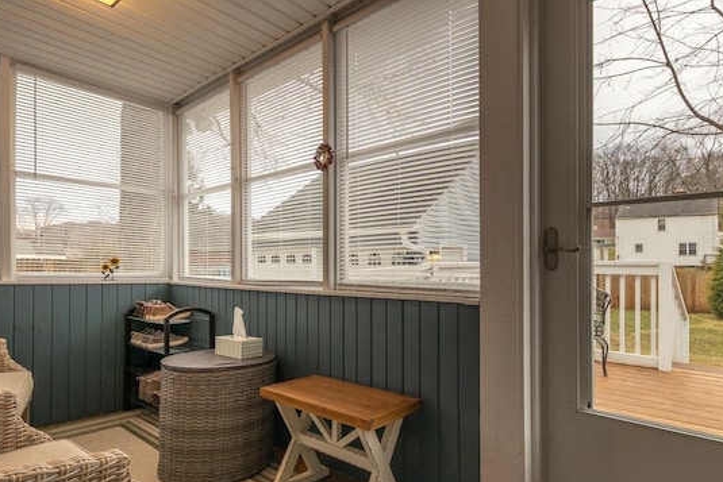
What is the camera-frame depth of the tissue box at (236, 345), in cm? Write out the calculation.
Edges: (215, 345), (263, 349)
Real size across the line of sight ≈ 27.6 cm
Size in pixels = √((263 − 215)² + (349 − 345)²) = 48 px
Focal length ≈ 430 px
Distance = focal length × real size / size in pixels = 430 × 27.6 / 48 = 247.2 cm
